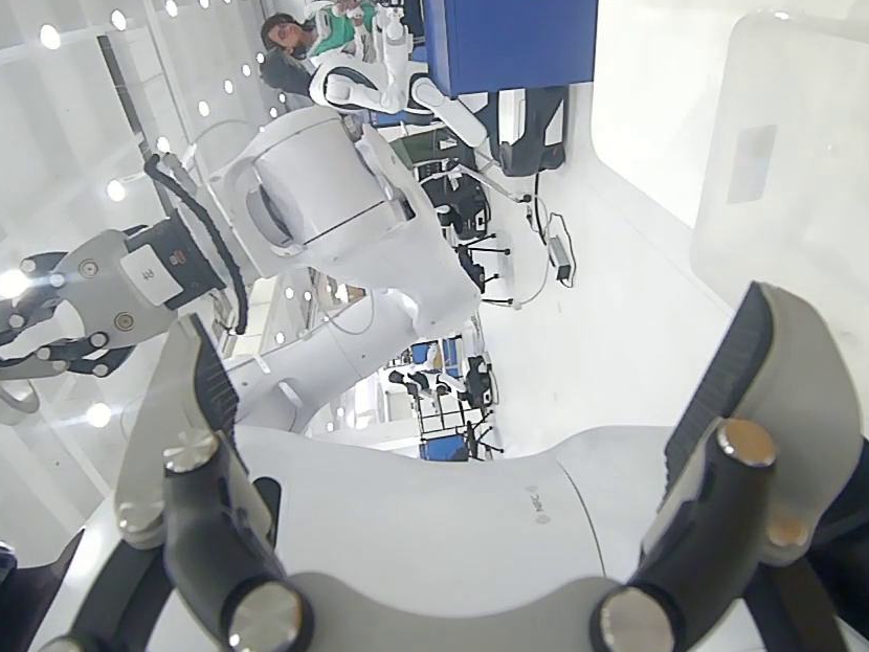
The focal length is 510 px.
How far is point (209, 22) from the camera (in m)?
5.873
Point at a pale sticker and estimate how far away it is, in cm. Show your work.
Position in the image: (753, 162)
Edge pixels: (743, 202), (758, 127)
Span in the image = √((758 - 743)² + (202 - 127)²) = 76 px
Physical span ≈ 5.7 cm
Depth = focal length × physical span / span in the image = 510 × 5.7 / 76 = 38.2 cm
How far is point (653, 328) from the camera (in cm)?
190.4
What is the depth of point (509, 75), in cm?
135.2
